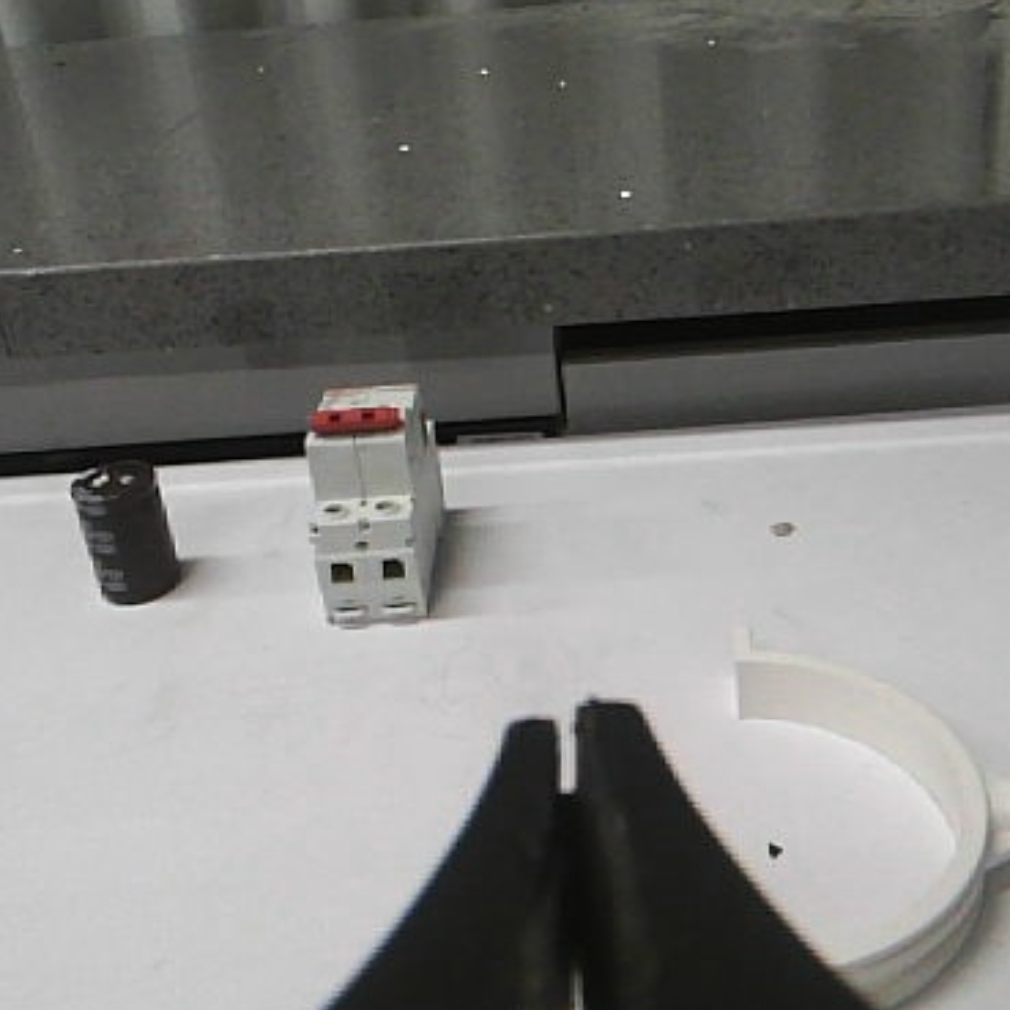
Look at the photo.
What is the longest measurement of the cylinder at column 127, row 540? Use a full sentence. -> The maximum extent of the cylinder at column 127, row 540 is roughly 0.052 m.
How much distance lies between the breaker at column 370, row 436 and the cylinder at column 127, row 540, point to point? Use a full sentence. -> The breaker at column 370, row 436 and the cylinder at column 127, row 540 sit about 0.104 m from each other.
